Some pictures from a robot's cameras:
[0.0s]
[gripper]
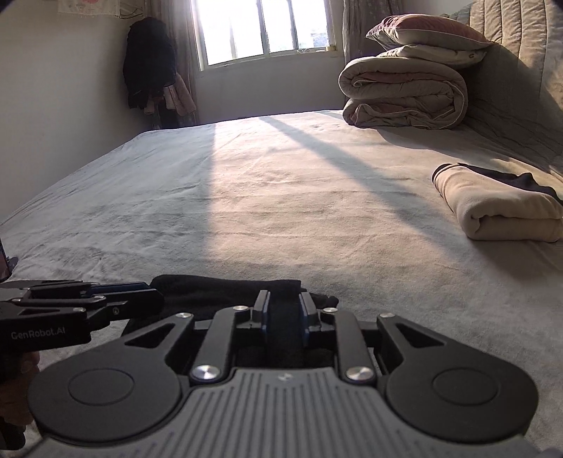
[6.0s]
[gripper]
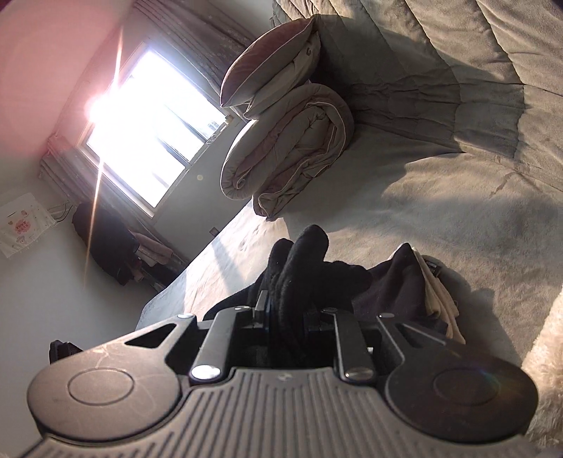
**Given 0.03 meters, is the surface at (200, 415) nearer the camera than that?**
No.

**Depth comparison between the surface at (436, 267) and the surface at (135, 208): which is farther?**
The surface at (135, 208).

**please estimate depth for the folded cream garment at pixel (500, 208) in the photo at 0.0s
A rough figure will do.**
Roughly 0.23 meters.

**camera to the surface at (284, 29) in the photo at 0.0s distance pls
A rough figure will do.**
Roughly 2.01 meters.

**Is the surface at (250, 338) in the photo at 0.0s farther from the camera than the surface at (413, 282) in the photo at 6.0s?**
No.

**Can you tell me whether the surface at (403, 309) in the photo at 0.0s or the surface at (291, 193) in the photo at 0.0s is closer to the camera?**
The surface at (403, 309) in the photo at 0.0s.

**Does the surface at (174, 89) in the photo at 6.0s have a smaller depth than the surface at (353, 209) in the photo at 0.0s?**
No.

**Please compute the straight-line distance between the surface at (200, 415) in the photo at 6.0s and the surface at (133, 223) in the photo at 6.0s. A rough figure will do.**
Roughly 2.94 meters.

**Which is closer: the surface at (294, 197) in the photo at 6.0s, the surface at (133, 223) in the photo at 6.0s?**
The surface at (294, 197) in the photo at 6.0s.

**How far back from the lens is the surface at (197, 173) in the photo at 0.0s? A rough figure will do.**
Roughly 0.60 meters.

